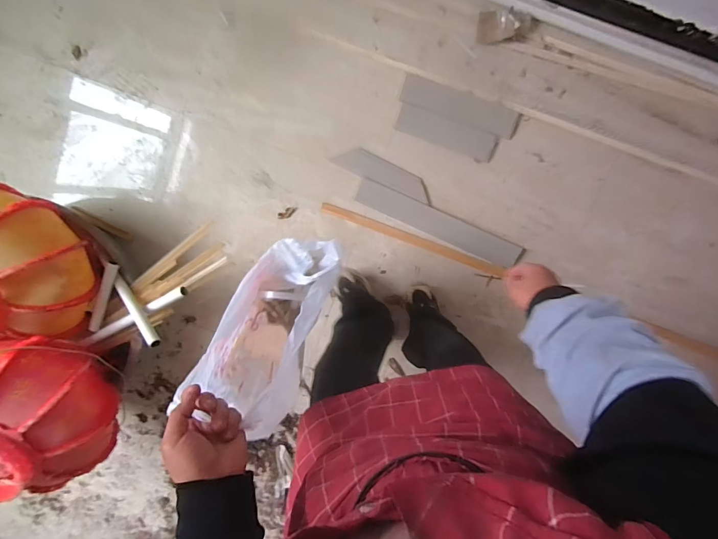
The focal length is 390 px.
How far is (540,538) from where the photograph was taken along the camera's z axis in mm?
167

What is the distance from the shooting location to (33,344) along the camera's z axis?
0.879m

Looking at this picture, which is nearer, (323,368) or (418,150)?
(323,368)

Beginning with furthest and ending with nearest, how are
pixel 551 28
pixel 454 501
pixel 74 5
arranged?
pixel 74 5 → pixel 551 28 → pixel 454 501

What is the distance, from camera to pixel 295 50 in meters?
1.067

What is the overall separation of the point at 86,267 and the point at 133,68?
60.1 cm

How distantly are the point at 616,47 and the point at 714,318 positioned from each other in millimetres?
809

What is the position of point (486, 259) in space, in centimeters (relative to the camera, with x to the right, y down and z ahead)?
(36.4, -2.8, 110.1)

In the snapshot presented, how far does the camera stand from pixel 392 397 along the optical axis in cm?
55.0

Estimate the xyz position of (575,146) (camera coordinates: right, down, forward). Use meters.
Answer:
(0.593, -0.336, 1.057)

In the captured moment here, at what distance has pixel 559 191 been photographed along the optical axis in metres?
1.085

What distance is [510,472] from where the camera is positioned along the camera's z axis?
373 millimetres

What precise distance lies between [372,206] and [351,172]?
115 mm

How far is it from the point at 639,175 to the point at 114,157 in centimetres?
150.6

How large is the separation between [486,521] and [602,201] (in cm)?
112.9

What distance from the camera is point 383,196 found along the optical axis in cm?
111.2

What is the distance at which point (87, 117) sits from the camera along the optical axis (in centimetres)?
116.7

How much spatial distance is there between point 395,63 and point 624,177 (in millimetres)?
704

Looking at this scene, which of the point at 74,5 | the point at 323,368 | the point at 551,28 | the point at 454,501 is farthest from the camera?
the point at 74,5

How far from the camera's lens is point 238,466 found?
0.403 m

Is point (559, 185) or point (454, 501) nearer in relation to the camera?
point (454, 501)

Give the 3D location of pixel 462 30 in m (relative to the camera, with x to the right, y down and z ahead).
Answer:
(0.270, -0.624, 1.010)

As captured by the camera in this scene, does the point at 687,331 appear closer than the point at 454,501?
No
